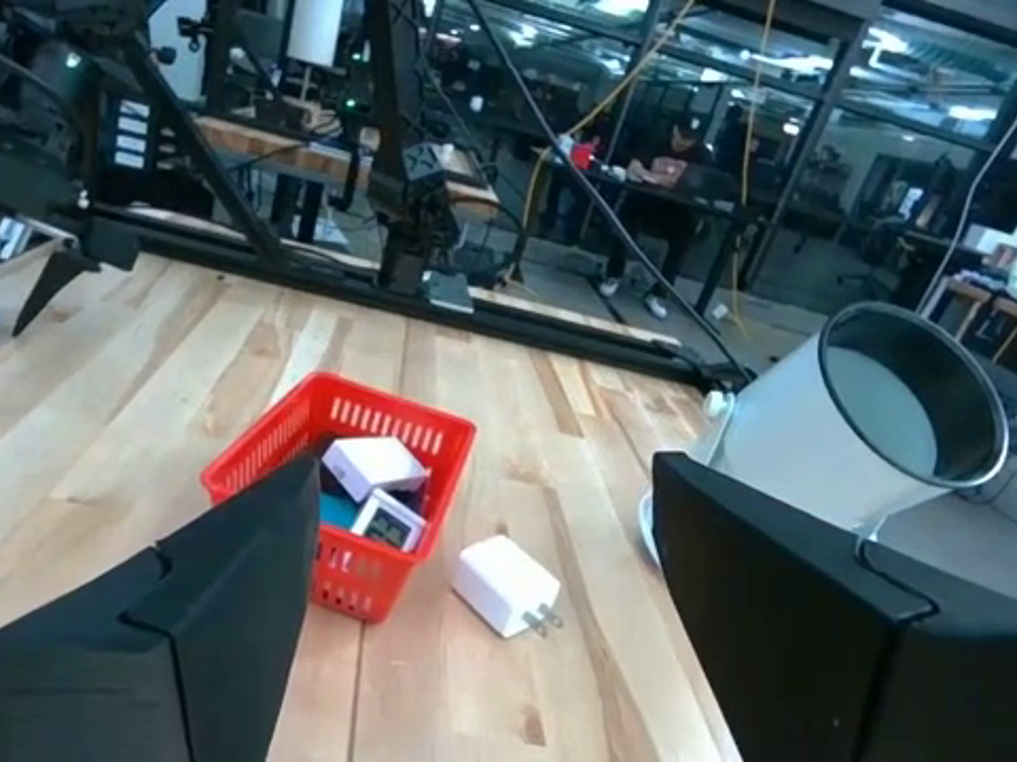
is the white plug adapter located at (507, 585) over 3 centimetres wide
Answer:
Yes.
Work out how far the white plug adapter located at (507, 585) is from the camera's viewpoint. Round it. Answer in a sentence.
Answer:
From where the picture was taken, the white plug adapter located at (507, 585) is about 0.36 metres away.
